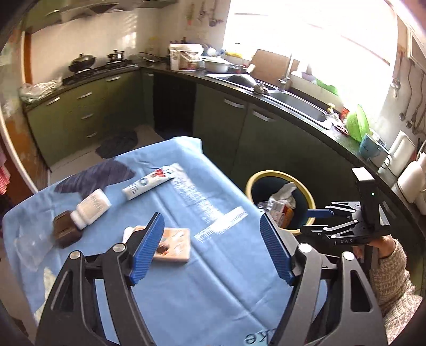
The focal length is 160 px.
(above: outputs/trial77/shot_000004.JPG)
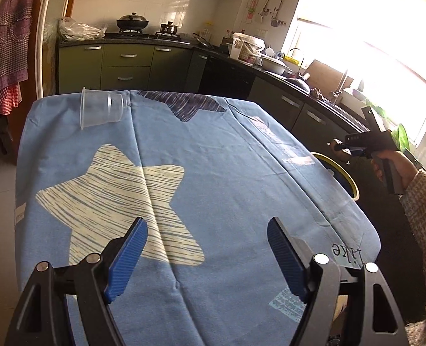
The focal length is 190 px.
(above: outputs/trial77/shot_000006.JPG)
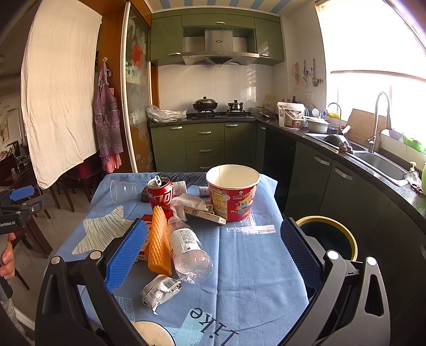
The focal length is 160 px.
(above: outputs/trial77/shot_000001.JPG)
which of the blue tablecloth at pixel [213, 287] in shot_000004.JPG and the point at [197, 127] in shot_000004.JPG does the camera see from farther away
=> the point at [197, 127] in shot_000004.JPG
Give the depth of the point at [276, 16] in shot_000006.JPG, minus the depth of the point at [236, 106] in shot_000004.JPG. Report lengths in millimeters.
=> 525 mm
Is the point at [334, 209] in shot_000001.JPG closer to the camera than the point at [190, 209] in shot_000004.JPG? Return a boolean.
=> false
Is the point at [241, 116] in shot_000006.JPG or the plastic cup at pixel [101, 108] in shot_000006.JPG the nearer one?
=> the plastic cup at pixel [101, 108] in shot_000006.JPG
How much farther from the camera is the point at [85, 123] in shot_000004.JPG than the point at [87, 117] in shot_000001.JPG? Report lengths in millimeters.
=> 191 mm
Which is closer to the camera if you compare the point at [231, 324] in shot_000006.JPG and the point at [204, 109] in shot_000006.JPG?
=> the point at [231, 324] in shot_000006.JPG
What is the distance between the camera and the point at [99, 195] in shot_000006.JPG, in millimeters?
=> 202 mm
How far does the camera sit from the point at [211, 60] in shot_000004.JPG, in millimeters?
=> 1029 mm
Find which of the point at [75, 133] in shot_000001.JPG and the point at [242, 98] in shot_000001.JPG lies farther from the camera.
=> the point at [242, 98] in shot_000001.JPG
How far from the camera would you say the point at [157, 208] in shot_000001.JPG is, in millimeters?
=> 334 mm
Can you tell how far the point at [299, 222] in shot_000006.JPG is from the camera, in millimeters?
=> 264 mm
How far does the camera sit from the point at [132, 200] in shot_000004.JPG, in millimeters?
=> 315 mm
